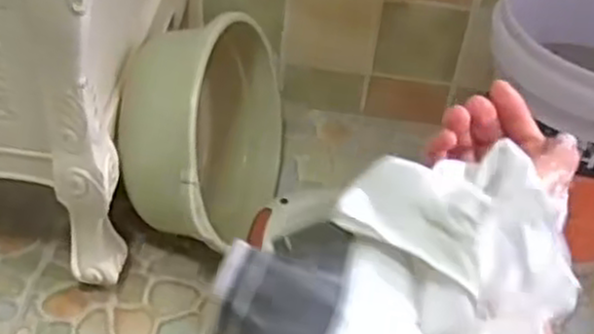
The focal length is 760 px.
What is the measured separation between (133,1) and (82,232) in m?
0.343

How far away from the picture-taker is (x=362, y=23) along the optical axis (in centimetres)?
128.6

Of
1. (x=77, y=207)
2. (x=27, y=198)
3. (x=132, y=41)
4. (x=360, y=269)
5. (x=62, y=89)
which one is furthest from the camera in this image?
(x=27, y=198)

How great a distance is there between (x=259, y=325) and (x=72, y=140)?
0.654 m

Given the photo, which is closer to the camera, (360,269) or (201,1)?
(360,269)

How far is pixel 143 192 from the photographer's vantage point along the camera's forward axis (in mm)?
962

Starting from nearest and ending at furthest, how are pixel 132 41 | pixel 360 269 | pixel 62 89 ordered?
pixel 360 269 → pixel 62 89 → pixel 132 41

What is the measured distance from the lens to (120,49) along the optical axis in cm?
101.8

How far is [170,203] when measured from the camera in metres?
0.936

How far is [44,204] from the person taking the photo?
115.9 cm

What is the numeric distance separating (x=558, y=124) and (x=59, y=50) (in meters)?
0.613

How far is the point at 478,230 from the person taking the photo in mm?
295

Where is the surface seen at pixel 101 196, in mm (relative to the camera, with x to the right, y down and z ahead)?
(-237, 35, 913)

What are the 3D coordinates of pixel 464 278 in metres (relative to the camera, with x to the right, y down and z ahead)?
(0.063, 0.042, 0.288)

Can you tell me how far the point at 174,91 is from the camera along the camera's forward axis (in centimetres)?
93.2

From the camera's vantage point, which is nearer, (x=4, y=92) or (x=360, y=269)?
(x=360, y=269)

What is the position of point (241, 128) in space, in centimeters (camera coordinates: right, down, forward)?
(-9.0, -6.3, 123.8)

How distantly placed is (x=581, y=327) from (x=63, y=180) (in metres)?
0.739

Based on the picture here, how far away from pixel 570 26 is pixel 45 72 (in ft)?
2.388

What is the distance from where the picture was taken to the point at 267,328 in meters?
0.262

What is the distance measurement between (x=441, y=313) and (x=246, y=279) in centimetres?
8.2

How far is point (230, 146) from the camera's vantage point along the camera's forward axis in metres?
1.246

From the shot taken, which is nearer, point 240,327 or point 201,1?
point 240,327
